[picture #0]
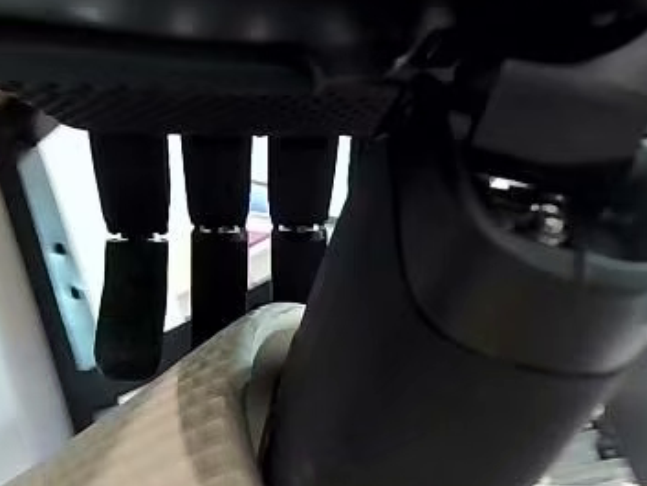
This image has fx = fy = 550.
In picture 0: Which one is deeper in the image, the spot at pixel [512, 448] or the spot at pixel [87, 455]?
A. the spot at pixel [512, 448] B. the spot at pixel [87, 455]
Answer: B
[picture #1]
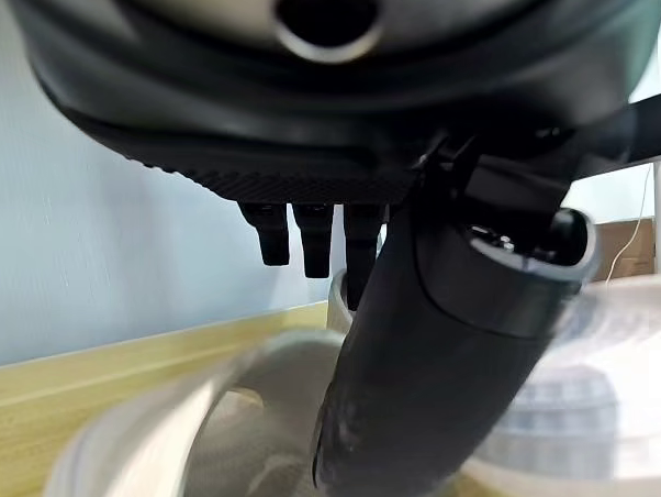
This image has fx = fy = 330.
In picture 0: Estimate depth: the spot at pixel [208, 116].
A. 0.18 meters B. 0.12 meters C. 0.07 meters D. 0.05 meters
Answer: C
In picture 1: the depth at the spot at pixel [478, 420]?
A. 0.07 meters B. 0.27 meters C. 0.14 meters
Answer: A
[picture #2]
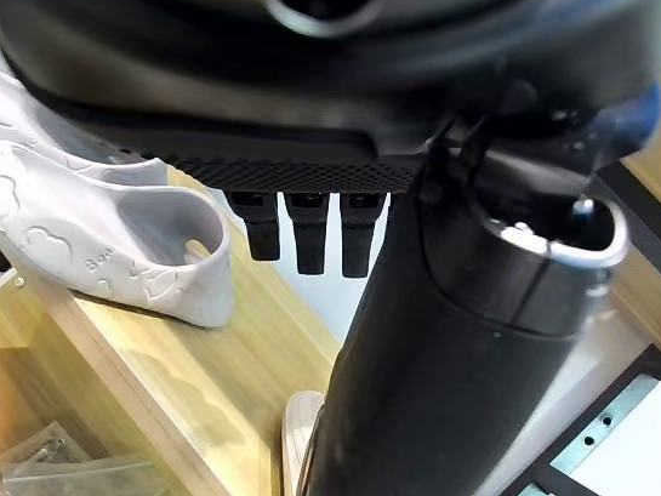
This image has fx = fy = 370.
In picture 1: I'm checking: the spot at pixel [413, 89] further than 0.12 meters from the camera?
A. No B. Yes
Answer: A
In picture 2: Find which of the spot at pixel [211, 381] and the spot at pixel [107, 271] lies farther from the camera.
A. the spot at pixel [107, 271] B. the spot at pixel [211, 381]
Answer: B
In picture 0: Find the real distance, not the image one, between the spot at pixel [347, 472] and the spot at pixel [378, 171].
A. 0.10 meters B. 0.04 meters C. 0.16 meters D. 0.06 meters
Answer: B
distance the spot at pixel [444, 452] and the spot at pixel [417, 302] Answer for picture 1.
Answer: 0.05 meters.
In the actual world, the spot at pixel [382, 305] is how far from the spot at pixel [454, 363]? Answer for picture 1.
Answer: 0.02 meters.
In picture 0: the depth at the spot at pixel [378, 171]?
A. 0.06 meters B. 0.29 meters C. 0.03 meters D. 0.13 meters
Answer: A
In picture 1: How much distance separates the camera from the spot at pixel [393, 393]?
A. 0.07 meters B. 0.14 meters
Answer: A
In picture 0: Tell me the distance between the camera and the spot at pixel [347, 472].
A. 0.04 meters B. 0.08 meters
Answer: B
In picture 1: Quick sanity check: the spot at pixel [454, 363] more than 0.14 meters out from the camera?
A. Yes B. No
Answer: B
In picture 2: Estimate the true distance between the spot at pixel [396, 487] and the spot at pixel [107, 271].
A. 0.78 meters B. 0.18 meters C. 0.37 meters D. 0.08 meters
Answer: B
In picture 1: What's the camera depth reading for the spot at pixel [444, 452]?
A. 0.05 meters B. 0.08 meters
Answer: B
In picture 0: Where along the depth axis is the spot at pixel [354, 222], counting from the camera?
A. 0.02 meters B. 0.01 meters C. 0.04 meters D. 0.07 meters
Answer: D
